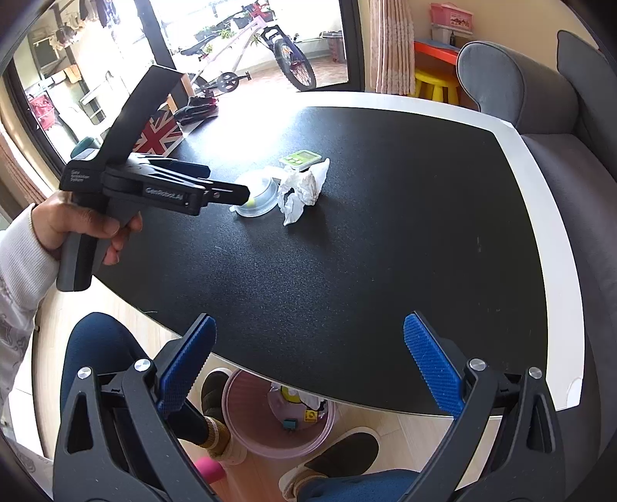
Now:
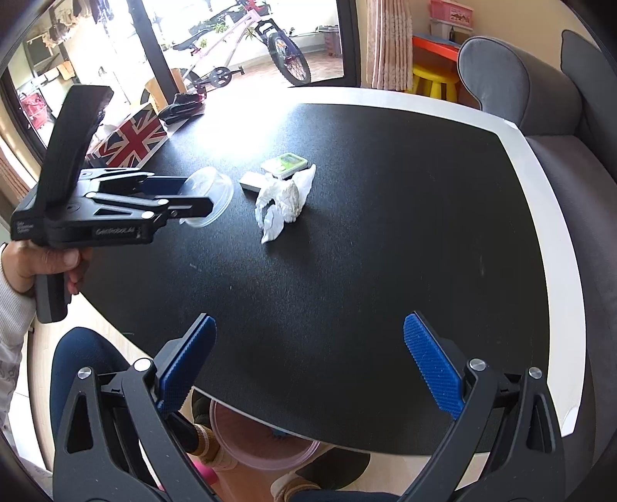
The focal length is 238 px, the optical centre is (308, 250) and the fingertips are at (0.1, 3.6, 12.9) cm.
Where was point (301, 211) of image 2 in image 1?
[318, 198]
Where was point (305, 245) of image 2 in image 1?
[322, 226]
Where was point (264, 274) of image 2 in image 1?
[286, 251]
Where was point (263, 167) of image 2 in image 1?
[281, 162]
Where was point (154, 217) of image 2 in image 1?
[204, 190]
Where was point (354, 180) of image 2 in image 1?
[364, 173]
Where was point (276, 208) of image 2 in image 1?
[296, 195]
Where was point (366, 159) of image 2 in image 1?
[373, 155]
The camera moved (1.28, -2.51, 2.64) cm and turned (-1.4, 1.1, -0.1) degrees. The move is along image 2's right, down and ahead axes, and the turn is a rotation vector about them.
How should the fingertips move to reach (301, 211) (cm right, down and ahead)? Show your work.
Same point in image 1: (318, 198)
Lens distortion: small
With the camera's turn undone = (318, 198) rotated by (1.4, -1.1, 0.1) degrees = (314, 192)
Shift in y = 192 - 211 = -19 px
Pixels from centre = 192 - 250 = -58 px
Depth = (focal length * move down - pixels from centre * move ahead) / shift = (238 * (-2.51) - (-58) * 2.64) / (-19) = (-597.38 - (-153.12)) / (-19) = -444.26 / (-19) = 23.4 cm
Right of the camera = (x - centre x) * depth / focal length = (301 - 308) * 23.4 / 238 = -0.7 cm
Down from the camera = (y - centre y) * depth / focal length = (211 - 250) * 23.4 / 238 = -3.8 cm
Offset = (right, down, depth) - fingertips = (-0.7, -3.8, 23.4) - (0.1, 3.6, 12.9) = (-0.8, -7.4, 10.5) cm
If I closed now, would that point be between the fingertips? no
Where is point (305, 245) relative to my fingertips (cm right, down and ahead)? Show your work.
Same point in image 1: (322, 226)
Lens distortion: small
With the camera's turn undone = (322, 226) rotated by (1.4, -1.1, 0.1) degrees = (317, 220)
Shift in y = 220 - 245 = -25 px
Pixels from centre = 220 - 250 = -30 px
Depth = (focal length * move down - pixels from centre * move ahead) / shift = (238 * (-2.51) - (-30) * 2.64) / (-25) = (-597.38 - (-79.2)) / (-25) = -518.18 / (-25) = 20.7 cm
Right of the camera = (x - centre x) * depth / focal length = (305 - 308) * 20.7 / 238 = -0.3 cm
Down from the camera = (y - centre y) * depth / focal length = (245 - 250) * 20.7 / 238 = -0.4 cm
Offset = (right, down, depth) - fingertips = (-0.3, -0.4, 20.7) - (0.1, 3.6, 12.9) = (-0.4, -4.0, 7.8) cm
If I closed now, would that point be between the fingertips? no
